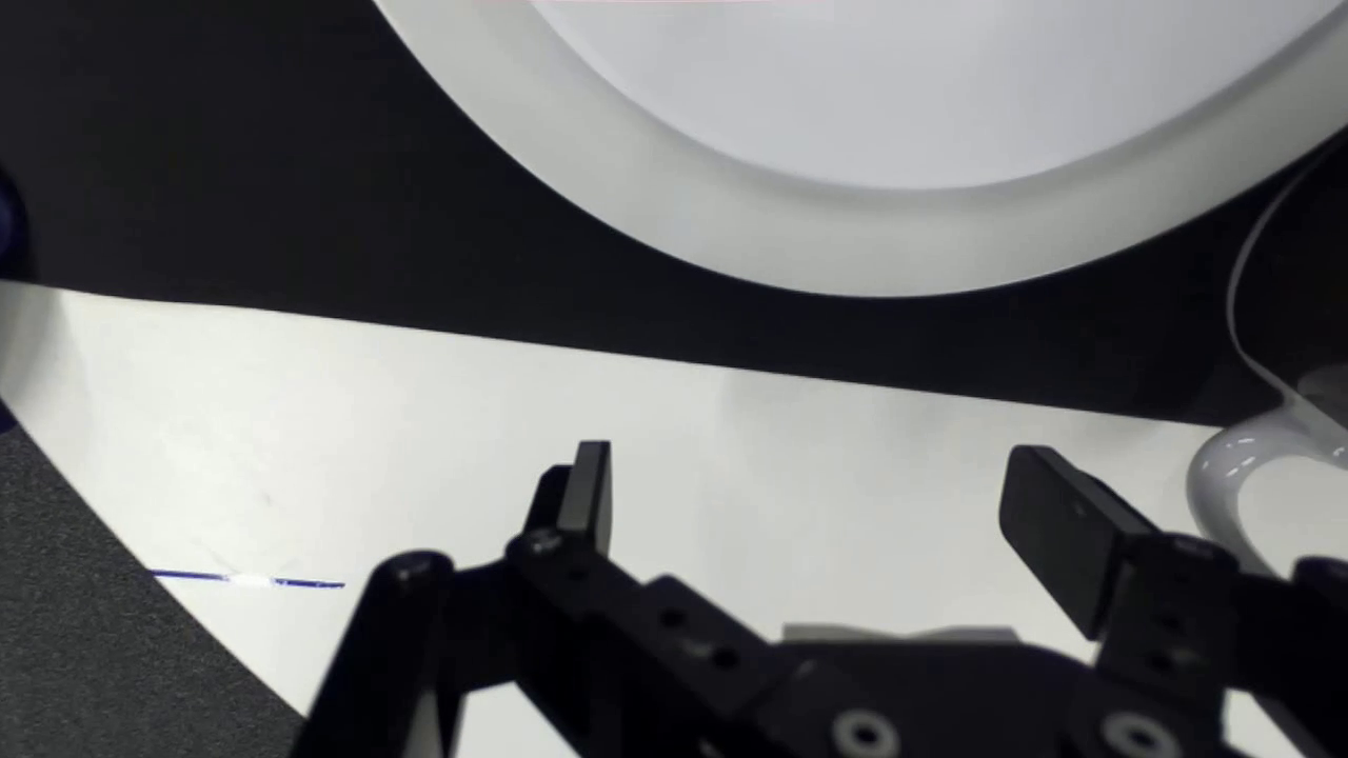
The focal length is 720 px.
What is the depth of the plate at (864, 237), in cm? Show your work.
True span: about 17.1 cm
Edge pixels: (502, 148), (1312, 148)
Apparent span = 1312 - 502 = 810 px
Distance from the camera = focal length * true span / apparent span = 720 * 17.1 / 810 = 15.2 cm
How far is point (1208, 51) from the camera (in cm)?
14.7
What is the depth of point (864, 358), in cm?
20.6
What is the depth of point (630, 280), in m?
0.194
